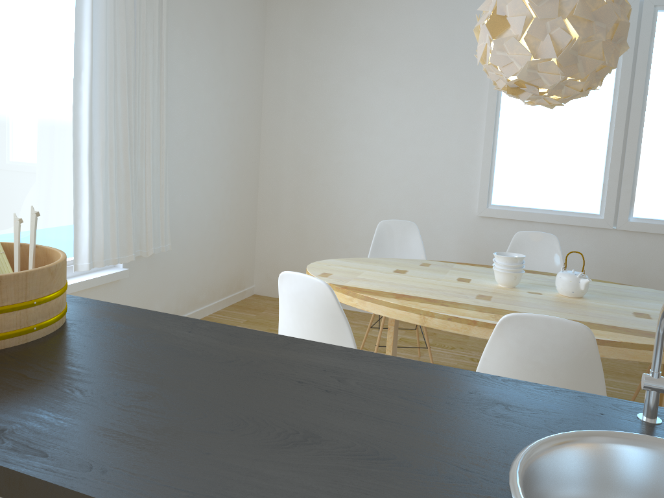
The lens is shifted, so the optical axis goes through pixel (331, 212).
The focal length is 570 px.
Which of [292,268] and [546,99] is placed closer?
[546,99]

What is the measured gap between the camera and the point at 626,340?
2057 mm

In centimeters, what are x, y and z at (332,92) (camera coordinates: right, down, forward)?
(0, -99, 470)

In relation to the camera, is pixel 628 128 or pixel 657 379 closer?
pixel 657 379

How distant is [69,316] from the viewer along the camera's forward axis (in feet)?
4.10

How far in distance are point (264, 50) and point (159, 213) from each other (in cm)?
191

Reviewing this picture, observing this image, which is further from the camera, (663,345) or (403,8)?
(403,8)

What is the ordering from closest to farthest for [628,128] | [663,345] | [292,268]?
[663,345] < [628,128] < [292,268]

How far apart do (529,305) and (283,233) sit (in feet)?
9.22

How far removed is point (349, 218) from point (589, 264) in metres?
1.84

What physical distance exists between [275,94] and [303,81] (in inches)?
10.8

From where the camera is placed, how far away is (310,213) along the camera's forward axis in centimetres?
486

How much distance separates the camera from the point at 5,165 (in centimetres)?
276

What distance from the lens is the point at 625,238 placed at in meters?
4.03

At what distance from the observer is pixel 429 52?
4393mm

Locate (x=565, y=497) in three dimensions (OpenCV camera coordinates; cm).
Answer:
(34, 41, 83)

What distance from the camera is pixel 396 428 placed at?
0.84 m

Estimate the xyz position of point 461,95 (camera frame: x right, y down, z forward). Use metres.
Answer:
(0.98, -0.89, 4.34)

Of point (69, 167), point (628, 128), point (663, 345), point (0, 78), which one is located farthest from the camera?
point (628, 128)

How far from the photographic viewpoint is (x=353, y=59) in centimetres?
461

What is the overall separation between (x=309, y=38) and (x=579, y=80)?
279cm

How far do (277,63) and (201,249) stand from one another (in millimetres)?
1724

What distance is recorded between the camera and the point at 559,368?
170cm
